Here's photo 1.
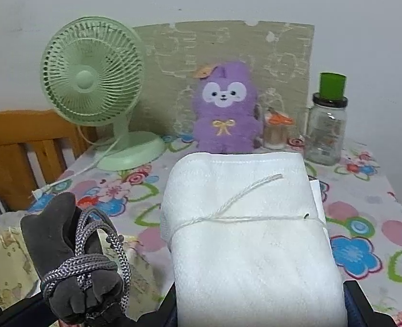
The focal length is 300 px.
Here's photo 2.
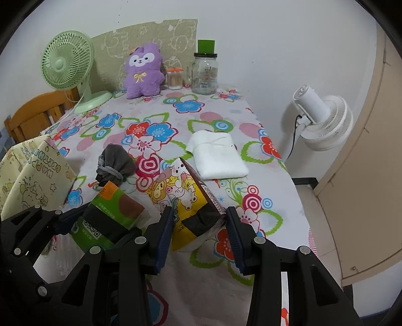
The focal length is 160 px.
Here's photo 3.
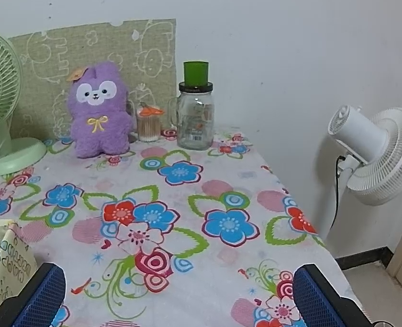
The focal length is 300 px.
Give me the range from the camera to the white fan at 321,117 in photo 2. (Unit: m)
0.44 m
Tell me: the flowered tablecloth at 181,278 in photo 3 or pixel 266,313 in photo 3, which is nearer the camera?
pixel 266,313 in photo 3
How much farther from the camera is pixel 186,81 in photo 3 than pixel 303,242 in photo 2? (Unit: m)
0.45 m
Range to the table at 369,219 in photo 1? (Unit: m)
0.41 m
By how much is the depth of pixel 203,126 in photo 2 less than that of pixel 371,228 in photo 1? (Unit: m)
0.07 m
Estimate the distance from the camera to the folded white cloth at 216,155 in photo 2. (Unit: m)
0.22 m
